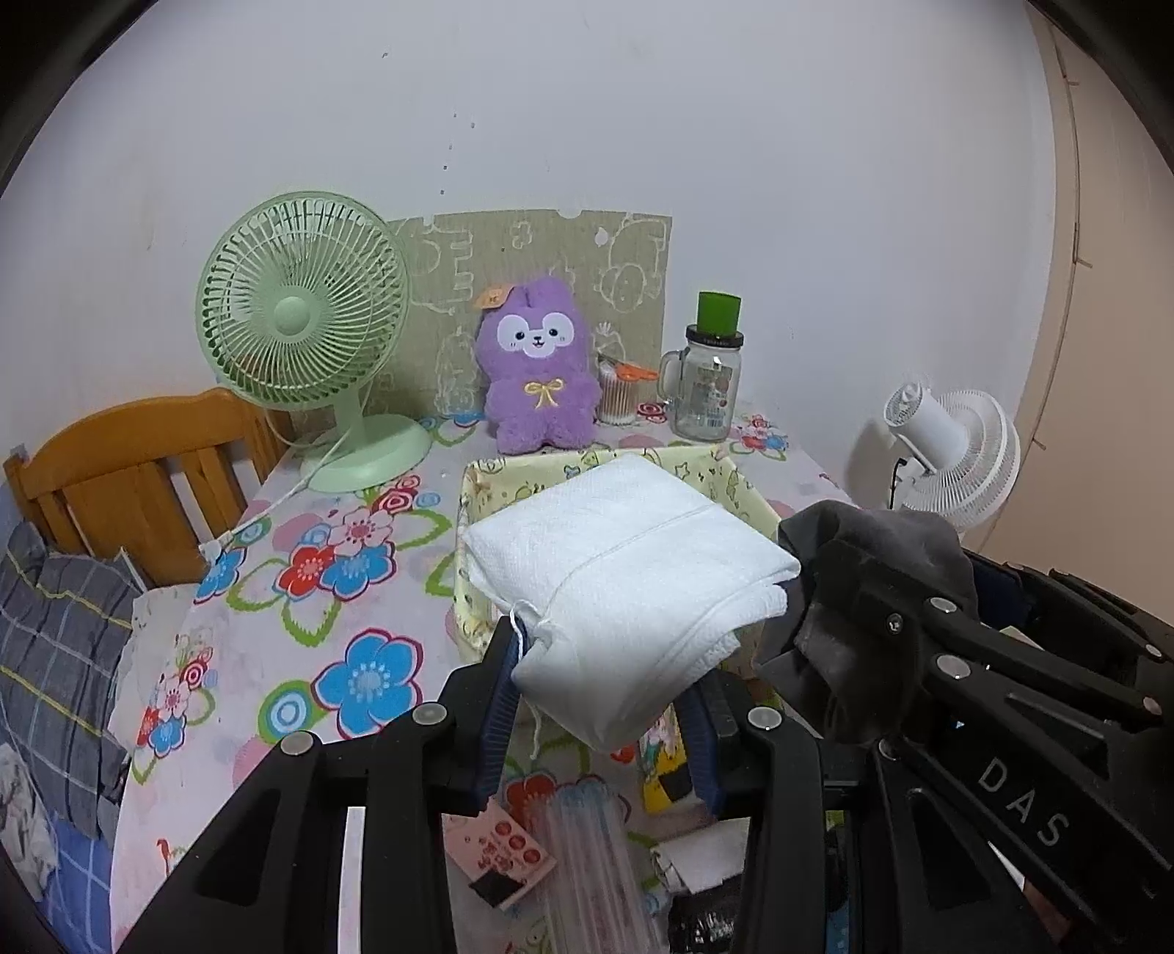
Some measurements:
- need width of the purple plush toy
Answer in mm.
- 120 mm
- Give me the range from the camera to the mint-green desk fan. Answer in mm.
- 288 mm
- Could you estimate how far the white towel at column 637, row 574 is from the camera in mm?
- 104 mm
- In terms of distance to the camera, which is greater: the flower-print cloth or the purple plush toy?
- The purple plush toy
